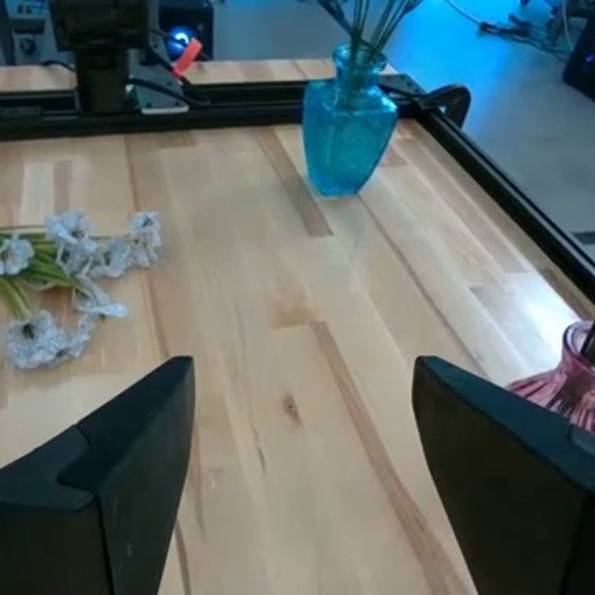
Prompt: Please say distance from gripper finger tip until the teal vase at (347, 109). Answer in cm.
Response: around 39.9 cm

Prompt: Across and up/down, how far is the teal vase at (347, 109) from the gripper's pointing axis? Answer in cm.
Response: 5.9 cm to the right and 4.0 cm up

